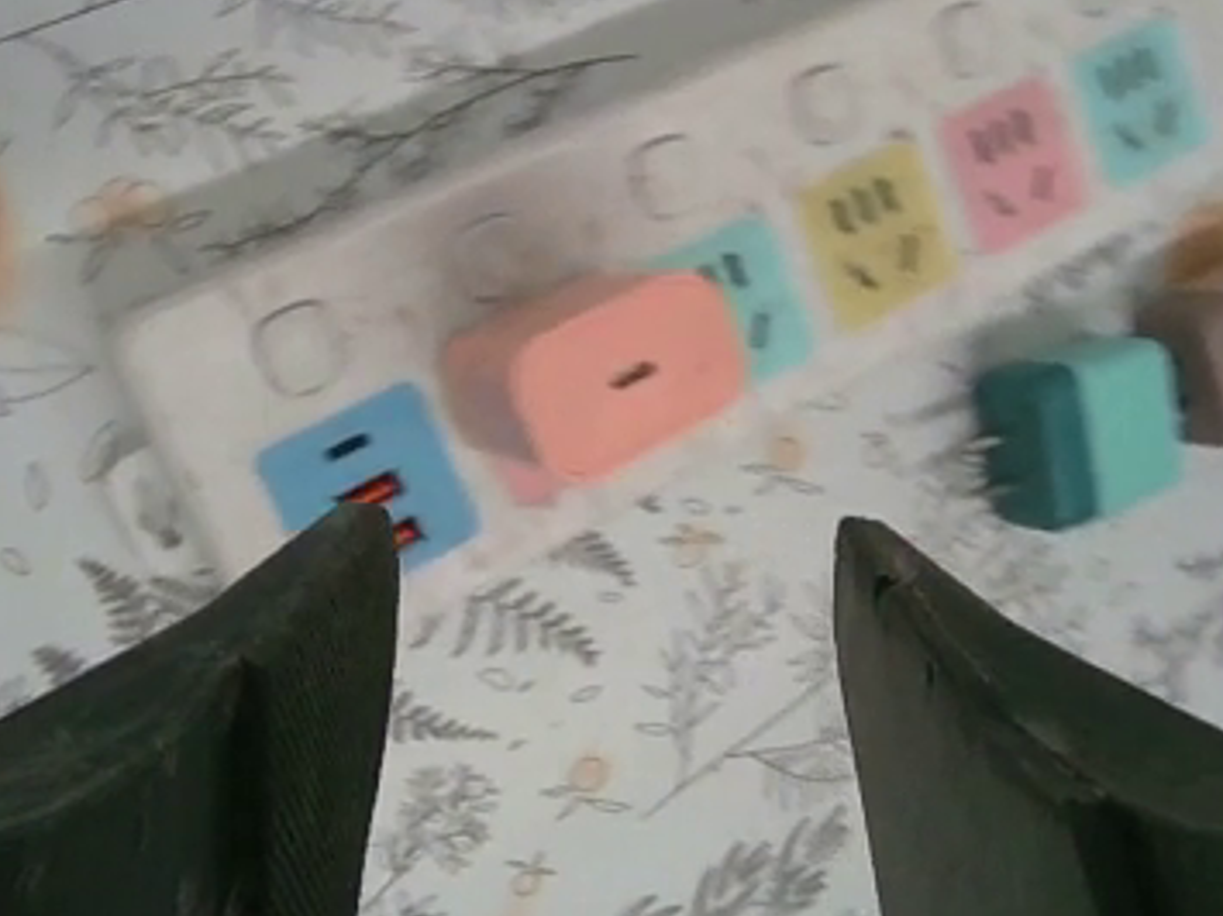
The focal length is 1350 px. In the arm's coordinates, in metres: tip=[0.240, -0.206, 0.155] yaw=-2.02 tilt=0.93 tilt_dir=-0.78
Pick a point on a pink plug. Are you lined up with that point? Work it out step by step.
Pink plug: at (594, 377)
Where the gripper would land, going straight down: (369, 462)
Offset right in the picture ≈ 0.030 m
Offset up in the picture ≈ 0.017 m
Picture right, in the arm's axes = (cos(yaw), sin(yaw)) = (cos(-2.02), sin(-2.02)) = (-0.434, -0.901)
Picture up, in the arm's axes = (-sin(yaw), cos(yaw)) = (0.901, -0.434)
Move = offset right × picture right + offset up × picture up = 0.030 × (-0.434, -0.901) + 0.017 × (0.901, -0.434) = (0.002, -0.034) m
Target = tip + move = (0.240, -0.206) + (0.002, -0.034) = (0.242, -0.240) m
Distance to move = √(0.002² + (-0.034)²) = 0.034 m
Lined up (within 0.02 m)? 0.034 ≥ 0.02, so no
